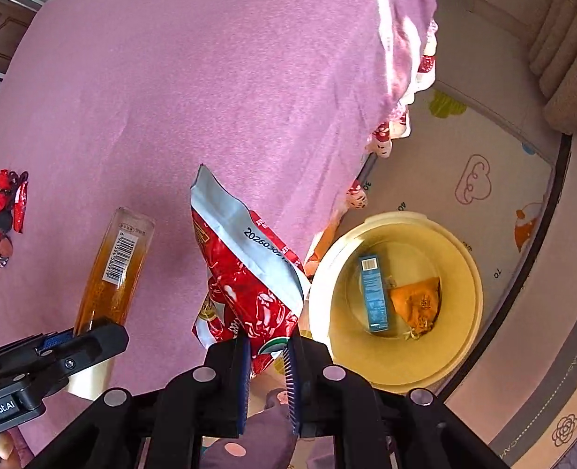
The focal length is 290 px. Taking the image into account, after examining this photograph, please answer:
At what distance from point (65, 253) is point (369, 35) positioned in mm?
467

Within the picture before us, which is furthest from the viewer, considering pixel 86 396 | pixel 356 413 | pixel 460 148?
pixel 460 148

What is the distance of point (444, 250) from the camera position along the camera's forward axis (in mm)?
467

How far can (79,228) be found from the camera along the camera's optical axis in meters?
0.301

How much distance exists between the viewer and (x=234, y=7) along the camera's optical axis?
0.754 ft

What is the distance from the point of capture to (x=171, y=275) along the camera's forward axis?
0.250m

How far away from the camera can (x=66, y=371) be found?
3.82 inches

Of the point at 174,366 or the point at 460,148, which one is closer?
the point at 174,366

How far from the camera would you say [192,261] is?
249 millimetres

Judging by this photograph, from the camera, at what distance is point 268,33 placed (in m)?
0.217

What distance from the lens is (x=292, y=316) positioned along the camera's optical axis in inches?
3.86

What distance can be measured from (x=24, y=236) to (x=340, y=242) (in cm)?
61.0

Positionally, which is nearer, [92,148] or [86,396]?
[86,396]

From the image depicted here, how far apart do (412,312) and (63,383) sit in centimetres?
63.9

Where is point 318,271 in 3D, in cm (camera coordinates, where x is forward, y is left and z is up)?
(44.7, -4.7, -5.7)

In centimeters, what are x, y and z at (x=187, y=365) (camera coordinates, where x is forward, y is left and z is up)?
(28.9, 11.3, -14.9)

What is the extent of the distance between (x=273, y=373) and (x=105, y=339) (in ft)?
2.295

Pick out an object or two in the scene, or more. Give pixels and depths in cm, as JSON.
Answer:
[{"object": "patterned play mat", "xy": [500, 176], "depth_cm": 58.1}, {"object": "orange pouch", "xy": [415, 303], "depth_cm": 59.1}, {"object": "blue box", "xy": [373, 292], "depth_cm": 63.1}, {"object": "yellow basin", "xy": [467, 307], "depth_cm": 40.4}]
